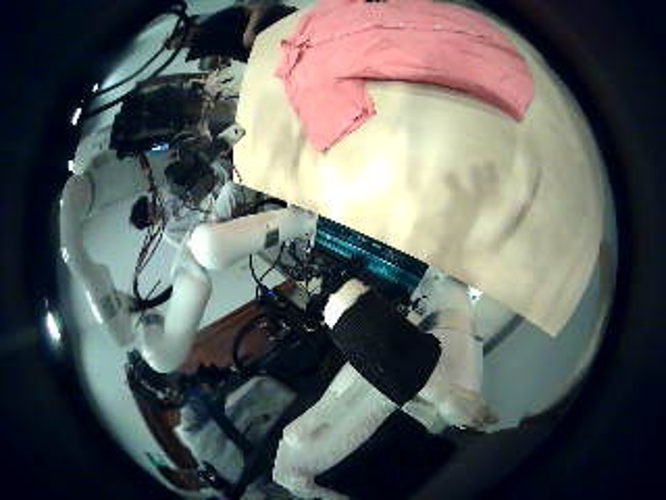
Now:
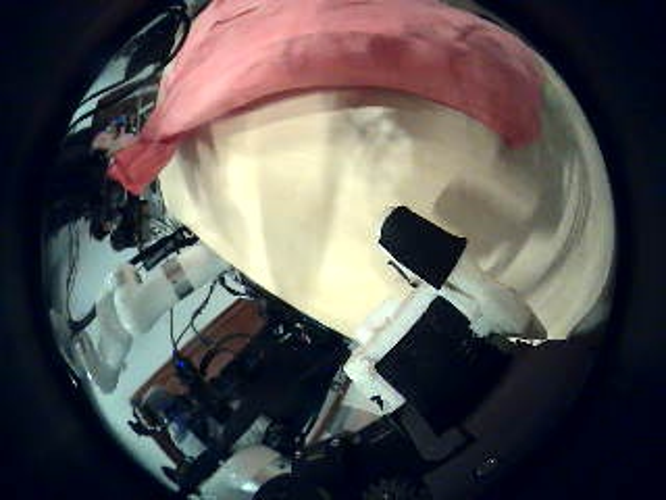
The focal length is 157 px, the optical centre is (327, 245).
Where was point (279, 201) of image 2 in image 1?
[403, 164]
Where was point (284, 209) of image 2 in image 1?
[405, 169]
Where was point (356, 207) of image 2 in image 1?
[446, 168]
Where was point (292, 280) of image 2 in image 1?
[396, 217]
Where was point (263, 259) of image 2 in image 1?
[373, 205]
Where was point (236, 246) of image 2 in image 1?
[345, 199]
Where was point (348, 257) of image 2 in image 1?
[440, 194]
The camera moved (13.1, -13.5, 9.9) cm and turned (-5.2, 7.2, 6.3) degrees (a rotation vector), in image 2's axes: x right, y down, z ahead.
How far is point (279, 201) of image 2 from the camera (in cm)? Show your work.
Same point in image 1: (403, 164)
Lens distortion: too large to triangulate
Depth by eye ~ 14.2 cm
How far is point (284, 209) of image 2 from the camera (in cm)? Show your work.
Same point in image 1: (405, 169)
Lens distortion: too large to triangulate
Depth by eye ~ 14.4 cm
